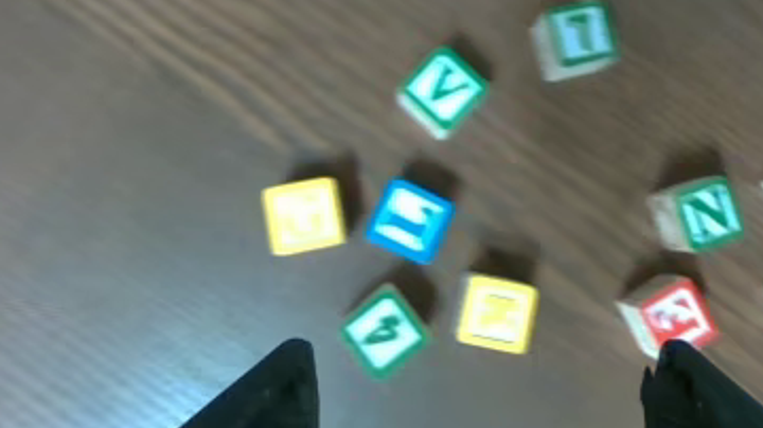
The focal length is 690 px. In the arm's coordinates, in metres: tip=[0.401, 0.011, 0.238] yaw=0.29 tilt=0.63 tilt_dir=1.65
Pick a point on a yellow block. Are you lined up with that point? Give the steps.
Yellow block: at (306, 221)
Where the gripper would land if lowered vertically: (399, 284)
Offset right in the picture ≈ -0.043 m
Offset up in the picture ≈ 0.028 m
Picture right, in the arm's axes = (cos(yaw), sin(yaw)) = (cos(0.29), sin(0.29)) = (0.958, 0.286)
Picture up, in the arm's axes = (-sin(yaw), cos(yaw)) = (-0.286, 0.958)
Move = offset right · picture right + offset up · picture up = -0.043 · (0.958, 0.286) + 0.028 · (-0.286, 0.958) = (-0.049, 0.015) m
Target = tip + move = (0.401, 0.011) + (-0.049, 0.015) = (0.352, 0.026) m
Distance to move = √((-0.049)² + 0.015²) = 0.051 m
Lined up (within 0.02 m)? 0.051 ≥ 0.02, so no
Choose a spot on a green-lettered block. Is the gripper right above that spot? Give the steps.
Green-lettered block: at (384, 335)
Where the gripper would land if lowered vertically: (399, 284)
Offset right in the picture ≈ -0.007 m
Offset up in the picture ≈ -0.021 m
Picture right, in the arm's axes = (cos(yaw), sin(yaw)) = (cos(0.29), sin(0.29)) = (0.958, 0.286)
Picture up, in the arm's axes = (-sin(yaw), cos(yaw)) = (-0.286, 0.958)
Move = offset right · picture right + offset up · picture up = -0.007 · (0.958, 0.286) + (-0.021) · (-0.286, 0.958) = (-0.001, -0.022) m
Target = tip + move = (0.401, 0.011) + (-0.001, -0.022) = (0.400, -0.011) m
Distance to move = √((-0.001)² + (-0.022)²) = 0.022 m
Lined up (within 0.02 m)? 0.022 ≥ 0.02, so no
